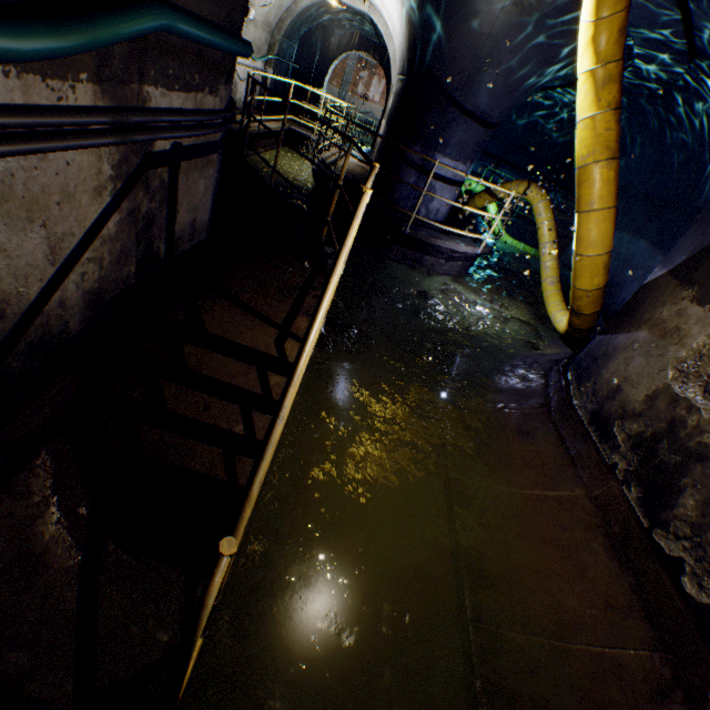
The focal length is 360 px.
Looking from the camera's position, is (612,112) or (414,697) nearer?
(414,697)

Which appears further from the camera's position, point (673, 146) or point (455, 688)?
point (673, 146)

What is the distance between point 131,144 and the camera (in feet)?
6.97

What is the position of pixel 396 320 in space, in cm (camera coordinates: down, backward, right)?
(-59, -598, 70)

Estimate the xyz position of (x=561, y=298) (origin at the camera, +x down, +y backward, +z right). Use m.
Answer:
(-1.28, -8.12, 4.74)

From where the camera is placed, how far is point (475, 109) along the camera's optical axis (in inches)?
272

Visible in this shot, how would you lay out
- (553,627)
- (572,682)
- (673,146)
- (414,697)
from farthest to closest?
(673,146), (553,627), (572,682), (414,697)

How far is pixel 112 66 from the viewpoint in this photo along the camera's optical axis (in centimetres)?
178

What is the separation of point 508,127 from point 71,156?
632 inches

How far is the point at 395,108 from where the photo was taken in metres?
7.66

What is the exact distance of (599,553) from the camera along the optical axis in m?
3.00

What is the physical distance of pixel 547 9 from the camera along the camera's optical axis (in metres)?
5.31

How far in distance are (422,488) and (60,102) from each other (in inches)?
142

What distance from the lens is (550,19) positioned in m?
5.47

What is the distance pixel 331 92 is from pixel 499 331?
31363 millimetres

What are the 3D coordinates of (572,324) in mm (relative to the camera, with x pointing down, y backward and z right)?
(-477, -5547, 3406)

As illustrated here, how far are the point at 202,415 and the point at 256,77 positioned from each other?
44.3 ft

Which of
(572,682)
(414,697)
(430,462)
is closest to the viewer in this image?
(414,697)

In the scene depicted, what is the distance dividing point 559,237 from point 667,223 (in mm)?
7350

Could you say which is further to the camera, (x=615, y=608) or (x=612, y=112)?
(x=612, y=112)

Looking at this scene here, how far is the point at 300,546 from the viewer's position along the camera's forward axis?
261 cm

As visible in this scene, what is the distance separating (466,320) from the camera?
6.70 m

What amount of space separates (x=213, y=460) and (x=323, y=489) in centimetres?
105
